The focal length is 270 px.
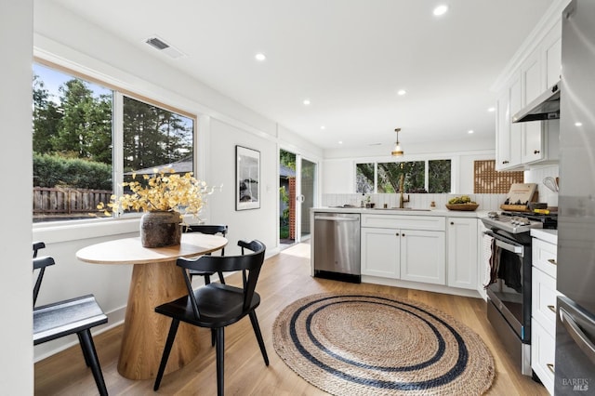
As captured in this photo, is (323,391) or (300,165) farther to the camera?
(300,165)

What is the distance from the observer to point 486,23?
2.10 m

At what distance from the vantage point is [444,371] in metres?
1.71

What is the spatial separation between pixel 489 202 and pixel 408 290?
84.5 inches

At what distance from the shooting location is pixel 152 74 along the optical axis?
104 inches

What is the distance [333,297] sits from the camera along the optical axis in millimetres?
2893

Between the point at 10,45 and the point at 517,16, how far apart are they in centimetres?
288

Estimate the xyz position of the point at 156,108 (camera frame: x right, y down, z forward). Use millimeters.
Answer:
(-1501, -956, 2852)

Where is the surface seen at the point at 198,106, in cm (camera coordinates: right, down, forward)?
(-117, -108, 317)

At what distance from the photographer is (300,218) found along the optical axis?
6324mm

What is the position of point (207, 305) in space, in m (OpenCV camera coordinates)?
(-0.53, 0.63, 1.58)

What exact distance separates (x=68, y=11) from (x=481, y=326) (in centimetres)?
410

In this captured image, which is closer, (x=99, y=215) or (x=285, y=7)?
(x=285, y=7)

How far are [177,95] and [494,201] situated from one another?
15.1ft

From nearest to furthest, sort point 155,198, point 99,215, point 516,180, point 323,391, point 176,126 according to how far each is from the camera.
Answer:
point 323,391, point 155,198, point 99,215, point 176,126, point 516,180

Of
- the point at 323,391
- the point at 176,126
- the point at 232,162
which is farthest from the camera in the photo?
the point at 232,162

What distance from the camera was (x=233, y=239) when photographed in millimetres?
3836

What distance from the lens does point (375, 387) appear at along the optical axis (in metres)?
1.57

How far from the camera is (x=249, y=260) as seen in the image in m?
1.40

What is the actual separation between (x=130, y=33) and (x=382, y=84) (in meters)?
2.66

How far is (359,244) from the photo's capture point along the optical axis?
3.35 metres

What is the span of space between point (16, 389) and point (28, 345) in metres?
0.09
